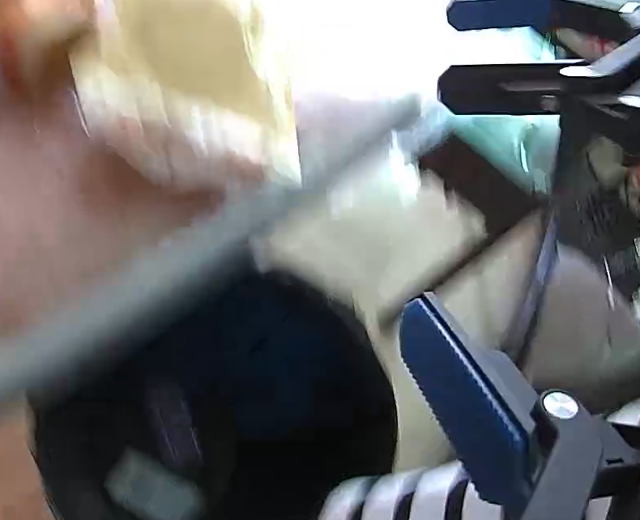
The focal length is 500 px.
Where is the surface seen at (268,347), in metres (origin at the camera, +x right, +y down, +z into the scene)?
(-0.037, 0.067, 0.377)

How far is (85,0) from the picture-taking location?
0.654ft

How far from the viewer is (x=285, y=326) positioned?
0.365 m

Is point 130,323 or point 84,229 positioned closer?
point 130,323

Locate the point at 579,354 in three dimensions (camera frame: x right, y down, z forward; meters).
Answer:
(0.632, 0.245, 1.070)

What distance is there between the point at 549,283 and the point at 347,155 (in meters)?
1.080

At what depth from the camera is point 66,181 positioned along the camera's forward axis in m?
0.194

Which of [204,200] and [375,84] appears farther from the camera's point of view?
[375,84]

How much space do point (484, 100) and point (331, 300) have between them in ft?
0.708

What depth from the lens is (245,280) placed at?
343mm

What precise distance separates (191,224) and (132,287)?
0.163ft

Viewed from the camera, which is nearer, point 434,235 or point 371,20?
point 371,20

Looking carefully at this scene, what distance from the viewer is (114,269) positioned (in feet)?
0.610

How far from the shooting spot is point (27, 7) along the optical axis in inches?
7.01

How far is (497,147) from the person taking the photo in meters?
0.808

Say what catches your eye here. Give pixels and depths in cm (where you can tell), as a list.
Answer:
- black trash bin [222,448]
- yellow bag [198,43]: 20.4 cm

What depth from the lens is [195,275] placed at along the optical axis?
0.602 ft
